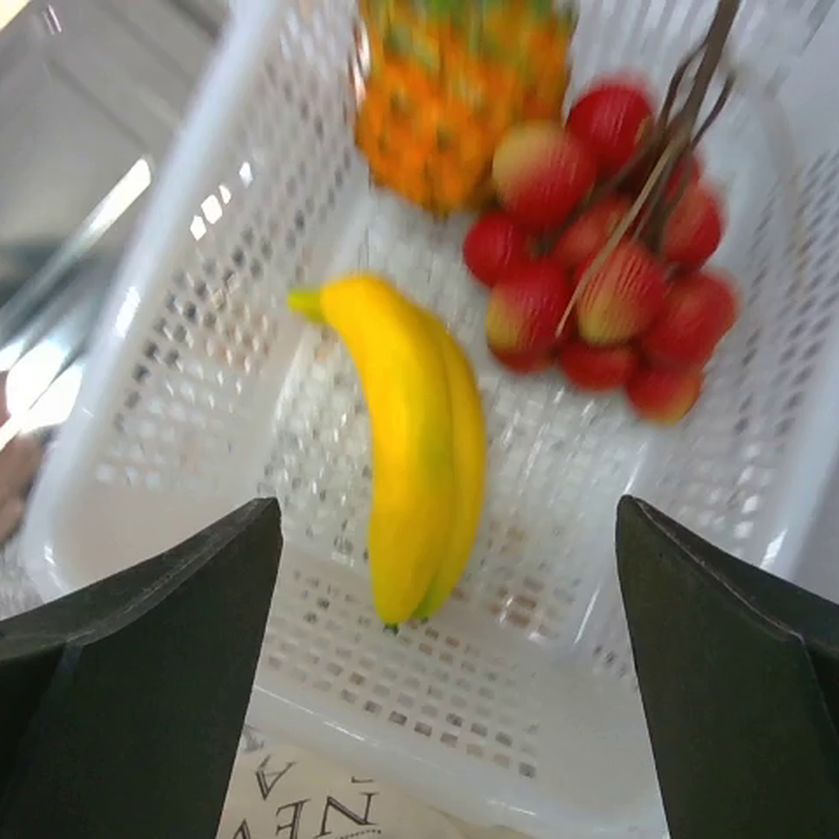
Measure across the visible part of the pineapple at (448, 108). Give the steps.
Real size ≈ 7.9 cm
Edges: (357, 108), (560, 108)
Size in pixels = 560 - 357 = 203 px
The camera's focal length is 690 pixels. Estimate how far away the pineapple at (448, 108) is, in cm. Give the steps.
Depth = focal length × real size / size in pixels = 690 × 7.9 / 203 = 26.9 cm
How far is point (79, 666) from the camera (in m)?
0.07
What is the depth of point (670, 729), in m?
0.11
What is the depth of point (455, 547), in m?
0.29
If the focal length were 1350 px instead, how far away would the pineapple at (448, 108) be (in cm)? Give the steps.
Depth = focal length × real size / size in pixels = 1350 × 7.9 / 203 = 52.5 cm
